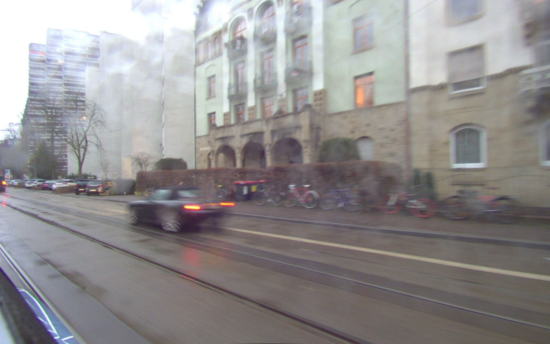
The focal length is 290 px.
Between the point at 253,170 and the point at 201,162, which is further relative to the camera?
the point at 201,162

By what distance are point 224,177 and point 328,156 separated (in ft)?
20.9

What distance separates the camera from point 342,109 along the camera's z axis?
58.8 ft

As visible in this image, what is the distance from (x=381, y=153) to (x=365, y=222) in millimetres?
6744

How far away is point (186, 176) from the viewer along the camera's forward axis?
1892cm

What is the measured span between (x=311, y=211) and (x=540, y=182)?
941cm

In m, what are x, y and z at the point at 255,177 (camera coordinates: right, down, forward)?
(-0.98, 0.42, 18.89)

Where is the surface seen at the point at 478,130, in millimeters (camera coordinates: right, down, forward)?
(10112, -1928, 13921)

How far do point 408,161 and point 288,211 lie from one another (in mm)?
7749

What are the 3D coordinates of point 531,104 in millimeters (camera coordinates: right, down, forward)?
(10320, -2569, 11296)

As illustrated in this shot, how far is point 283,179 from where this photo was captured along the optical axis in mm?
13351

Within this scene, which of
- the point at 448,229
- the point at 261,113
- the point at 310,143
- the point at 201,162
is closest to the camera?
the point at 448,229

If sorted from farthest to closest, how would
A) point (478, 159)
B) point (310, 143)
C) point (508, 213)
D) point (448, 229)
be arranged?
point (310, 143) > point (478, 159) > point (448, 229) > point (508, 213)

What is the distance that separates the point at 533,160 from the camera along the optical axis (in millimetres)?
11884

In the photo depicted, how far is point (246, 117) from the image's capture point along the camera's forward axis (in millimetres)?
23154

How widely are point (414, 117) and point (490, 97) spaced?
3213 millimetres

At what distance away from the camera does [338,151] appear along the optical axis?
12701 mm

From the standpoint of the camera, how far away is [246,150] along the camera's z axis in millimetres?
22879

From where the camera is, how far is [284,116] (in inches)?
722

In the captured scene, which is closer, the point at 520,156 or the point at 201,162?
the point at 520,156

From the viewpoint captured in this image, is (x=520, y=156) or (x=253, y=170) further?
(x=253, y=170)

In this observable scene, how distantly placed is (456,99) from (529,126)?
10.4ft

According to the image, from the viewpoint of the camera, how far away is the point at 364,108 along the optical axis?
17.0 meters
